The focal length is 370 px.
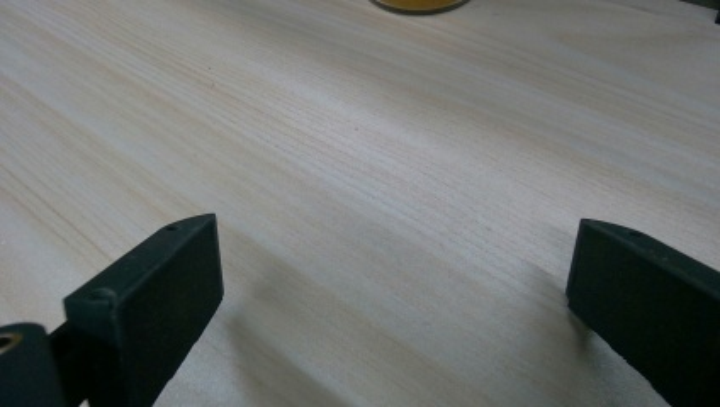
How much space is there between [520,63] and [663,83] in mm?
50

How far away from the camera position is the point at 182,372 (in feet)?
0.31

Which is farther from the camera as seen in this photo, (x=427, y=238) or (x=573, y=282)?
(x=427, y=238)

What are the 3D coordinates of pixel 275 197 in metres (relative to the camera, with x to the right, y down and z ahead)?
(-0.027, -0.002, 0.121)

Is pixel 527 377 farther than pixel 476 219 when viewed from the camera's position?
No

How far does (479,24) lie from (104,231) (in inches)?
6.41

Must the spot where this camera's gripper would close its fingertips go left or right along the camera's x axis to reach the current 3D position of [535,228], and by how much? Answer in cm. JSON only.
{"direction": "right", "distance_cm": 4.3}

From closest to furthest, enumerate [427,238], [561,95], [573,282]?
[573,282] < [427,238] < [561,95]

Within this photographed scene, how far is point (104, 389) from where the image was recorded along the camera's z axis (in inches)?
2.15

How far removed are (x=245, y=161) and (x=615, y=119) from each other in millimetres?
129

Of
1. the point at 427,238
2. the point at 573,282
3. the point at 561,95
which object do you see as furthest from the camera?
the point at 561,95

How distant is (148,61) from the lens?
0.523 feet

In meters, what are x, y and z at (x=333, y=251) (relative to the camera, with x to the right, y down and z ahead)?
(-0.008, 0.015, 0.110)

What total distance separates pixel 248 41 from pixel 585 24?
0.14 meters

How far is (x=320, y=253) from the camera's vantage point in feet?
0.36

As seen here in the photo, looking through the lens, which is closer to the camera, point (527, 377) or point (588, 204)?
point (527, 377)

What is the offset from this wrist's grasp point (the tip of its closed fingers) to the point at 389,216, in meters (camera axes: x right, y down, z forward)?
(0.000, -0.002, 0.002)

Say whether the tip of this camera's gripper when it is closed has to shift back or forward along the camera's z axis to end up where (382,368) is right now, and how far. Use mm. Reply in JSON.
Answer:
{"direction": "back", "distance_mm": 19}

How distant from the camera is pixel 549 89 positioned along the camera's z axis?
0.444 feet

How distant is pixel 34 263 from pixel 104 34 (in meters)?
0.12

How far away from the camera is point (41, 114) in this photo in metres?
0.15

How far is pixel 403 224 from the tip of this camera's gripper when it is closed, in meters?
0.005

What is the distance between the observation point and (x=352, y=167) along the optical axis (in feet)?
0.41

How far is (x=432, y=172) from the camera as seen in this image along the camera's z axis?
121 millimetres

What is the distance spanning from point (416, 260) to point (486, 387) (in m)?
0.04

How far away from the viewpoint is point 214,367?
96 millimetres

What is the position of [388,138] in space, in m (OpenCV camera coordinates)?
(0.010, -0.023, 0.129)
